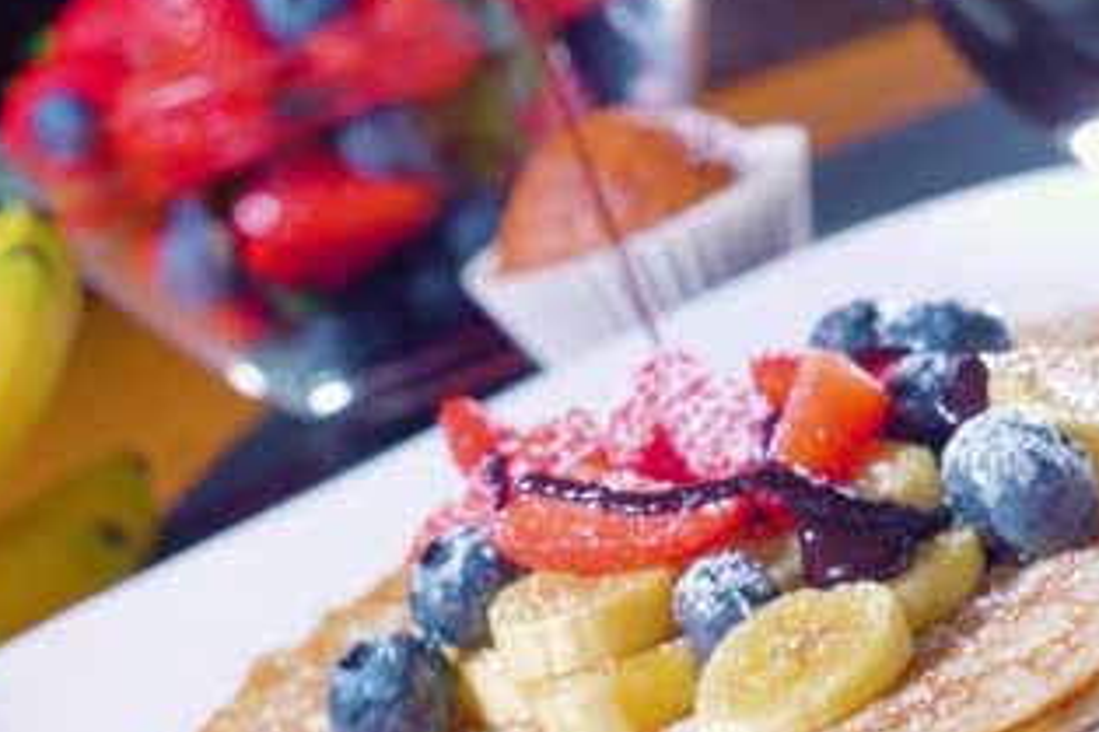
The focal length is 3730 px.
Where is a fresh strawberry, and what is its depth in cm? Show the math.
Location: (607, 534)
Edge pixels: (491, 537), (747, 520)
Span in pixels = √((747 - 491)² + (537 - 520)²) = 257 px
Actual span ≈ 3.8 cm
Depth = focal length × actual span / span in pixels = 3730 × 3.8 / 257 = 55.2 cm
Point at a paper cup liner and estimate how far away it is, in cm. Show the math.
Location: (656, 253)
Edge pixels: (502, 327), (806, 183)
Span in pixels = √((806 - 502)² + (327 - 183)²) = 336 px
Actual span ≈ 6.9 cm
Depth = focal length × actual span / span in pixels = 3730 × 6.9 / 336 = 76.6 cm
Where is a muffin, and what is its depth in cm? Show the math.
Location: (659, 218)
Edge pixels: (474, 295), (806, 145)
Span in pixels = √((806 - 474)² + (295 - 145)²) = 364 px
Actual span ≈ 7.5 cm
Depth = focal length × actual span / span in pixels = 3730 × 7.5 / 364 = 76.9 cm
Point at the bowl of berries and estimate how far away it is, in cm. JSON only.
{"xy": [351, 78], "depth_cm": 74.5}
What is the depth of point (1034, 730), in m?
0.499
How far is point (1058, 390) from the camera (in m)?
0.554
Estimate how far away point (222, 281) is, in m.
0.774
